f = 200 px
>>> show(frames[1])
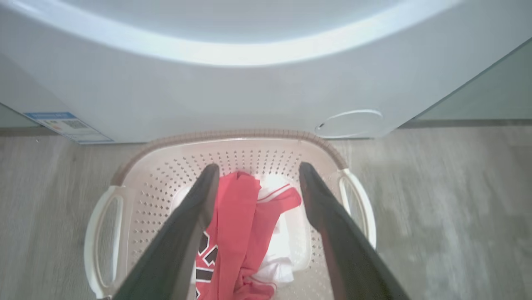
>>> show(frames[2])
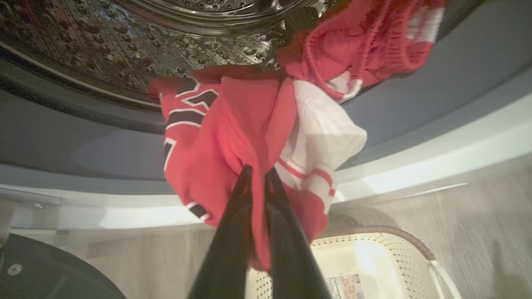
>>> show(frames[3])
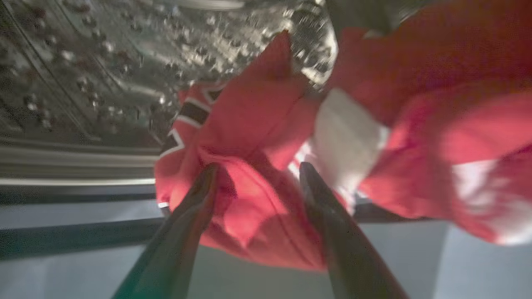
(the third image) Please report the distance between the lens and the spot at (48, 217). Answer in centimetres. 11.5cm
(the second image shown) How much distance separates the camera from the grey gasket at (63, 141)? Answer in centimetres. 17.5cm
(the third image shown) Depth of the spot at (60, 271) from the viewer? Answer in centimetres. 10.7cm
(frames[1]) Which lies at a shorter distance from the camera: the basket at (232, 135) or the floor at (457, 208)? the basket
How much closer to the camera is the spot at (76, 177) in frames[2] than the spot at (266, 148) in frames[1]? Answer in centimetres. 15.7cm
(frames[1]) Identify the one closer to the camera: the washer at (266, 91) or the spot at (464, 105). the washer at (266, 91)
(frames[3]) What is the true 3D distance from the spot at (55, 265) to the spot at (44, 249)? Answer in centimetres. 1.1cm
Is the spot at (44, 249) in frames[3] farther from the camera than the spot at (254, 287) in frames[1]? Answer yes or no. no
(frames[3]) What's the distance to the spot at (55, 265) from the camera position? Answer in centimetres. 10.7cm
